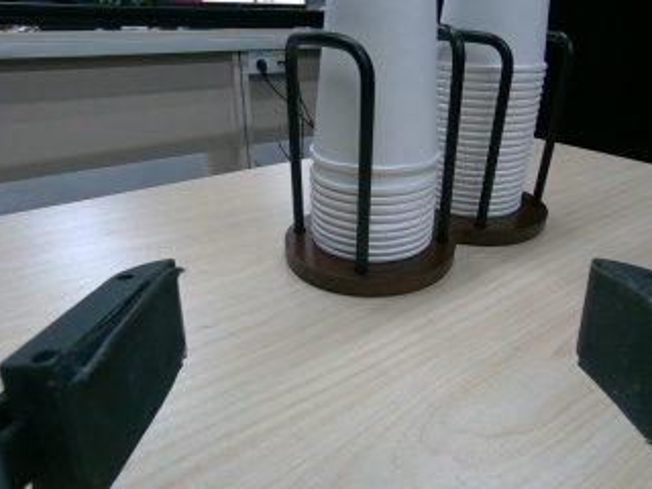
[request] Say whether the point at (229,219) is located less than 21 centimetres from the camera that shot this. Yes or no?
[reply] no
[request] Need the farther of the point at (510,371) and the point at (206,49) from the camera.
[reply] the point at (206,49)
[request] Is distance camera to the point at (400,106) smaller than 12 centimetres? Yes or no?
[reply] no
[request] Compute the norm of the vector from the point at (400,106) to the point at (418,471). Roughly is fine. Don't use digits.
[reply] sixteen centimetres
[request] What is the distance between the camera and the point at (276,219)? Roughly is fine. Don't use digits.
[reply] thirty-four centimetres
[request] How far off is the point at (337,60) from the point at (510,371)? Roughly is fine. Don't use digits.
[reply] seventeen centimetres
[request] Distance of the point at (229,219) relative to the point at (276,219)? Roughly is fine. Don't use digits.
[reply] four centimetres
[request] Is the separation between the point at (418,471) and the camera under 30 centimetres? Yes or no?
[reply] yes
